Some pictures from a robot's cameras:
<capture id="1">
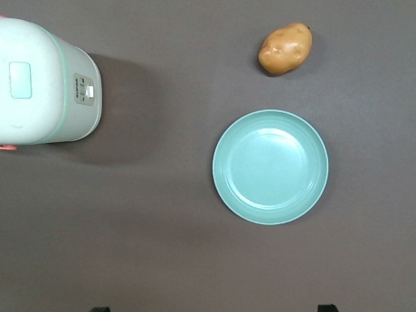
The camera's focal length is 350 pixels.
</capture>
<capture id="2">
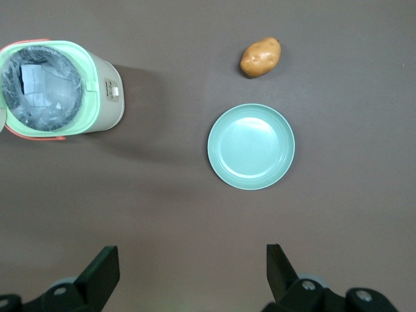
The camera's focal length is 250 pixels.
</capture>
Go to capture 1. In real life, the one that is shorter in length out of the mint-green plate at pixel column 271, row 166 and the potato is the potato.
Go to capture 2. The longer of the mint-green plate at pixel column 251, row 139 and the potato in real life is the mint-green plate.
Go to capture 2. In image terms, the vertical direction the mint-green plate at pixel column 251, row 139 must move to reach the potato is up.
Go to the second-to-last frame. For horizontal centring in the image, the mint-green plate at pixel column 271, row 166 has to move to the left.
